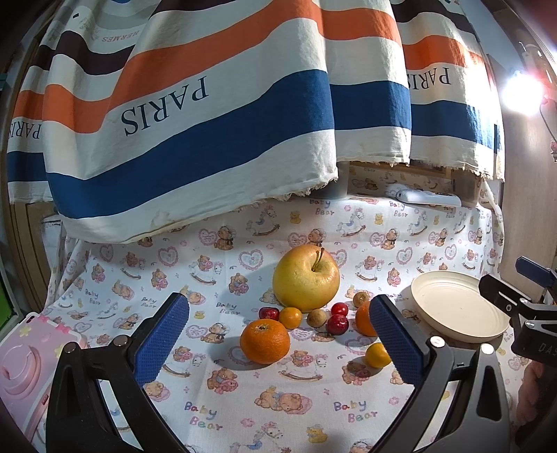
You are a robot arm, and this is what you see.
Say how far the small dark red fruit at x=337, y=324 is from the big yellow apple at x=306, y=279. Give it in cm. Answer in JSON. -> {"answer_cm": 6.7}
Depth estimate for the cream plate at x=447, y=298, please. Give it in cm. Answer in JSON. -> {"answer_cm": 25.8}
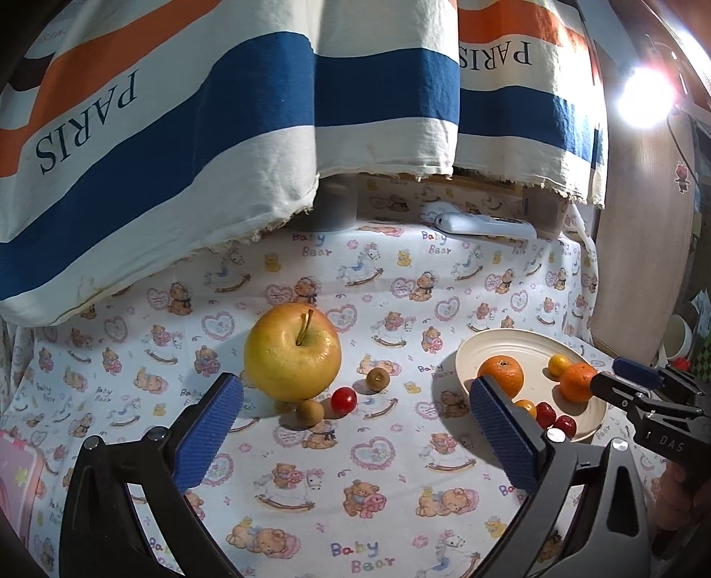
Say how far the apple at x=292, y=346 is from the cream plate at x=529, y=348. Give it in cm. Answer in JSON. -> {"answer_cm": 30.2}
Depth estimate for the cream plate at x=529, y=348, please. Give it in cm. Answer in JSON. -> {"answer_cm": 30.9}
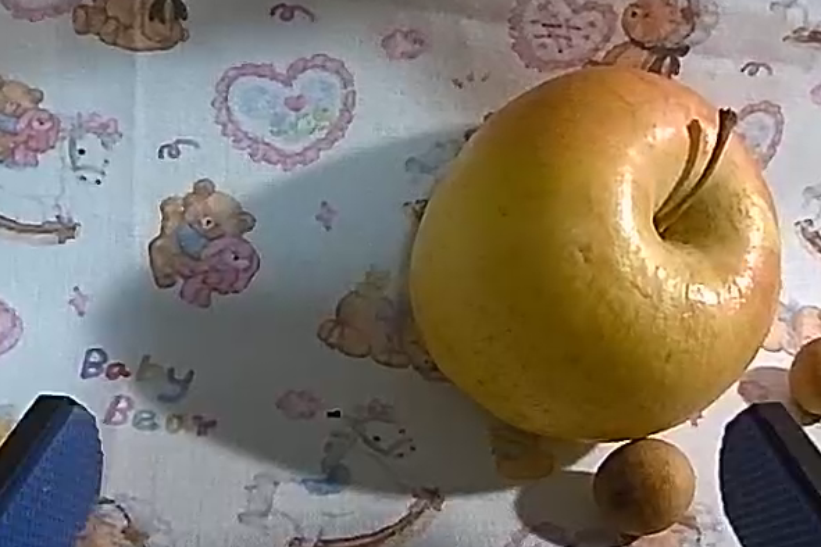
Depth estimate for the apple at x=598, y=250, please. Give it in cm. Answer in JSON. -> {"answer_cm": 16.8}
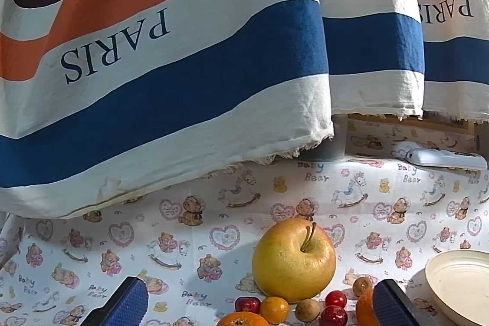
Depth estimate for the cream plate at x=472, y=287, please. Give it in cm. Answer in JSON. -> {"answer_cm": 24.9}
